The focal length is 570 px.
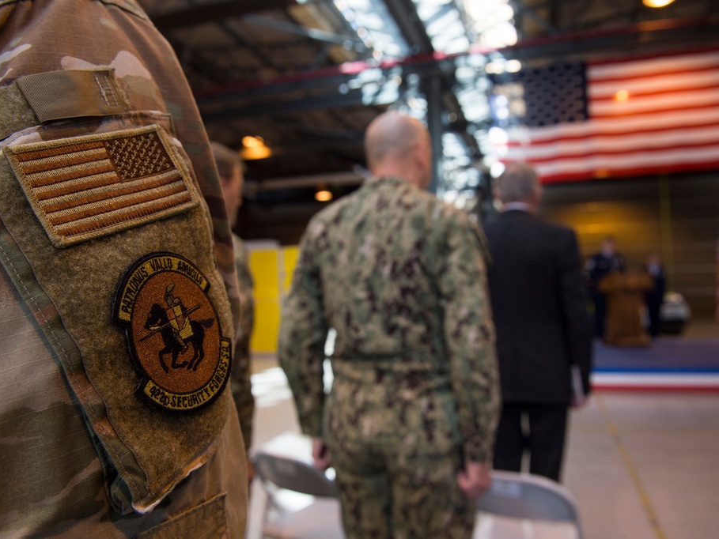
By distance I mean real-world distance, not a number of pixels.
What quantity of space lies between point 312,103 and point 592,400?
18.3 feet

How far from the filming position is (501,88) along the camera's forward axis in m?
8.74

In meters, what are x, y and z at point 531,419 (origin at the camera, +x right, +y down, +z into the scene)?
(0.77, 0.67, 2.56)

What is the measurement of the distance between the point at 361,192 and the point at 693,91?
18.8 feet

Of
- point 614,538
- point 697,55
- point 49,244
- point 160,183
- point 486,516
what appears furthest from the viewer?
point 697,55

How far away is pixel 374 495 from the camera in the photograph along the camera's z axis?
1.56m

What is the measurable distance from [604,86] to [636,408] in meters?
3.34

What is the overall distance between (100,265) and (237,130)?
13085 mm

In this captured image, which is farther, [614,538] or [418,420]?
[614,538]

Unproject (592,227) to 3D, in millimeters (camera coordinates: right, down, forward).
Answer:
(5686, -1036, 14036)

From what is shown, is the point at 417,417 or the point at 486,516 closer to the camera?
the point at 417,417

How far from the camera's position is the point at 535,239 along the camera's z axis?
8.13 feet

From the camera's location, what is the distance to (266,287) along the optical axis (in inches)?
422

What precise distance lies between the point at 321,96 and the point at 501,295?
667 cm

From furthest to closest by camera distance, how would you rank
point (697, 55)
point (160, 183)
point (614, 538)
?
point (697, 55), point (614, 538), point (160, 183)

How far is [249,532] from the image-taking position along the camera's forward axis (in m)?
1.91

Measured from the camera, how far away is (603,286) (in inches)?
347

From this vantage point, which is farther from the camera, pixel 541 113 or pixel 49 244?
pixel 541 113

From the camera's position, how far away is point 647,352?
7.65 m

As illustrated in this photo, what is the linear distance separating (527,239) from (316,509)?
1398 mm

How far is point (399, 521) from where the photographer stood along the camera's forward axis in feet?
4.98

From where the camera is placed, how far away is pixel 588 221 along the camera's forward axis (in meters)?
14.1

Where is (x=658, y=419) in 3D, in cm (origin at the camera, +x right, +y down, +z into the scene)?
(269, 135, 517)
